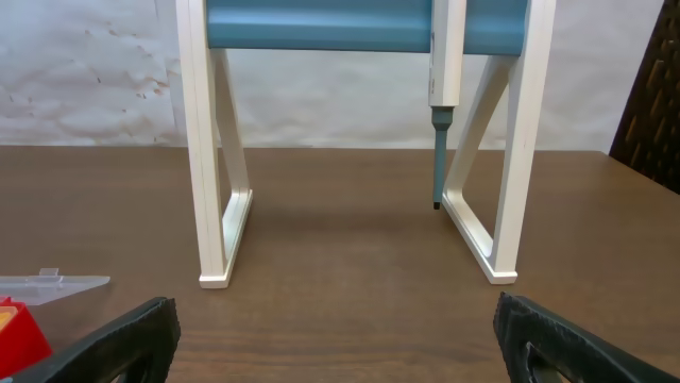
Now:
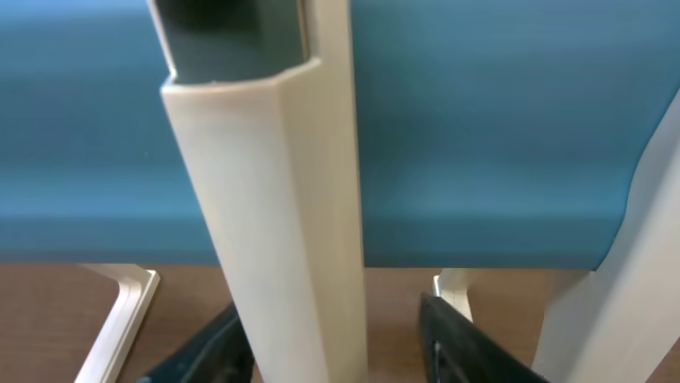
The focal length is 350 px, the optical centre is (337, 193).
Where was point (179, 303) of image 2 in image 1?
[271, 207]
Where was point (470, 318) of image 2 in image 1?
[470, 210]
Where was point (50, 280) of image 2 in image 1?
[163, 197]
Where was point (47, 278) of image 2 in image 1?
[160, 196]
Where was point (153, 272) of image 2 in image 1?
[249, 189]
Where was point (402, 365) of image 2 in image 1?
[434, 228]
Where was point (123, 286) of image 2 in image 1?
[234, 191]
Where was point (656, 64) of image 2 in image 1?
out of view
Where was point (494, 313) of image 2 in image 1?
[484, 208]
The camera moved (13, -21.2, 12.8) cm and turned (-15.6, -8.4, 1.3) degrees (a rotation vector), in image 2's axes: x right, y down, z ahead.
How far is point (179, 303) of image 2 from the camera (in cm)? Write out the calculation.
In image 1: (271, 207)
Lens distortion: small
Without the rotation = (271, 207) rotated by (15.6, 8.4, -1.3) degrees = (322, 112)
Parallax in y = 112 - 303 = -191 px
Pixels from centre = 112 - 193 = -81 px
Depth = (focal length * move down - pixels from centre * move ahead) / parallax = (350 * (-21.2) - (-81) * 12.8) / (-191) = (-7420 - (-1036.8)) / (-191) = -6383.2 / (-191) = 33.4 cm
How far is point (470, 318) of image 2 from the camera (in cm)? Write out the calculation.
In image 1: (470, 210)
Lens distortion: small
Without the rotation = (470, 210) rotated by (15.6, 8.4, -1.3) degrees = (537, 107)
Parallax in y = 107 - 318 = -211 px
Pixels from centre = 107 - 193 = -86 px
Depth = (focal length * move down - pixels from centre * move ahead) / parallax = (350 * (-21.2) - (-86) * 12.8) / (-211) = (-7420 - (-1100.8)) / (-211) = -6319.2 / (-211) = 29.9 cm
